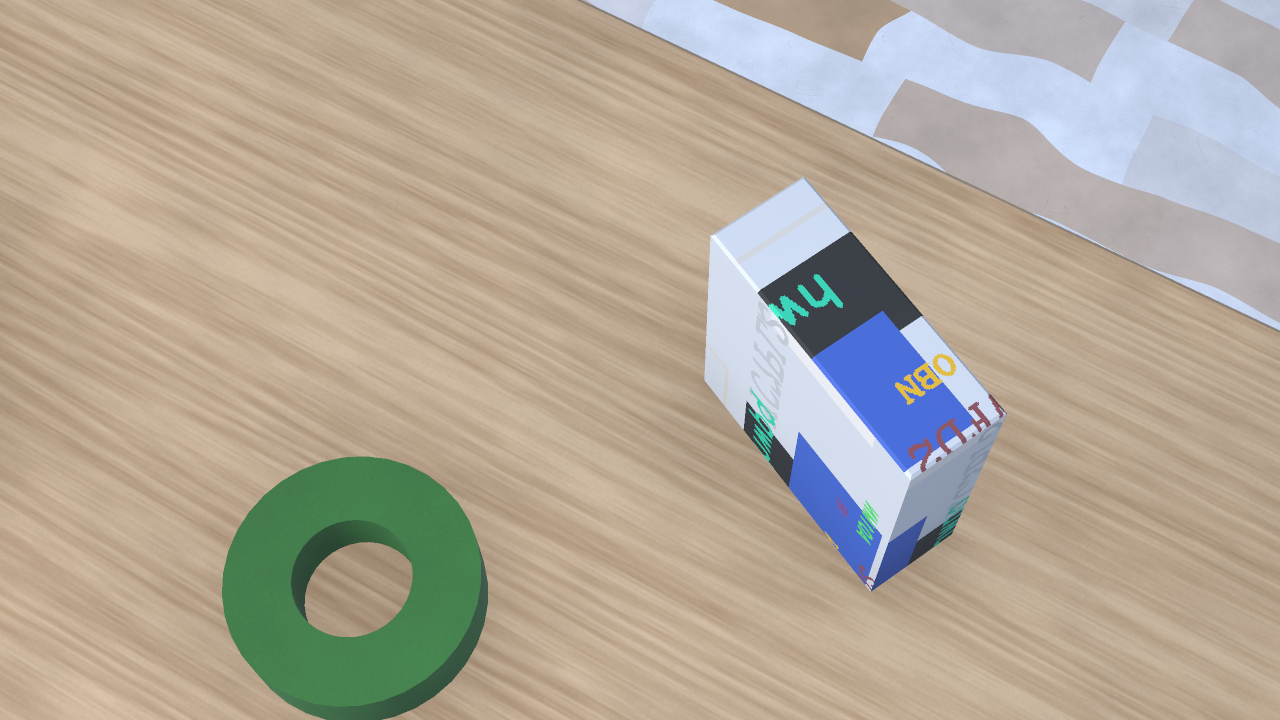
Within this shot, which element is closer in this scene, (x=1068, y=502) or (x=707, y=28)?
(x=1068, y=502)

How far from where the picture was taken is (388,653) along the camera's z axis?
45.7cm

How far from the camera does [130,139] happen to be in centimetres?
54.3

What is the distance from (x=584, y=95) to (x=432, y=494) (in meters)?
0.143

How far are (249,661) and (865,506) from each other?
163mm

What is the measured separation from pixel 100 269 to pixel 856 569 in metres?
0.238

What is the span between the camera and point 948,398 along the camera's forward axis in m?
0.407

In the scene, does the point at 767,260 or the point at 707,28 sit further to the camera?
the point at 707,28

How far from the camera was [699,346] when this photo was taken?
1.680 ft

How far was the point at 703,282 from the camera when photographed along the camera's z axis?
1.707 ft

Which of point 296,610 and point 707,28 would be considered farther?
point 707,28

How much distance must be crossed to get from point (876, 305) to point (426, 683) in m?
0.152

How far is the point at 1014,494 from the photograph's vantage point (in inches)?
19.38

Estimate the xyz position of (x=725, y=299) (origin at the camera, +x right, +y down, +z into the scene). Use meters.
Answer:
(0.021, -0.015, 0.445)

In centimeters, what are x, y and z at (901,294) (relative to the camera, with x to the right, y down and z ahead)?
(6.2, -1.5, 41.8)

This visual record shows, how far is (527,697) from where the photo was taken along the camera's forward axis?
471 mm

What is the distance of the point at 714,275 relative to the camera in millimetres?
442

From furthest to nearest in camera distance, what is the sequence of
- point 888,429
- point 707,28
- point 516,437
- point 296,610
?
1. point 707,28
2. point 516,437
3. point 296,610
4. point 888,429

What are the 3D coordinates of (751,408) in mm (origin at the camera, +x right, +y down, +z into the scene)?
(30, 13, 481)

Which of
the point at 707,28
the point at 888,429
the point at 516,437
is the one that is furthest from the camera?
the point at 707,28

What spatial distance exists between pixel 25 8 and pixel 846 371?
1.016 ft

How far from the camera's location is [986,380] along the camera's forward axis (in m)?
0.506

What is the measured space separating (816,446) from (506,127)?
158mm
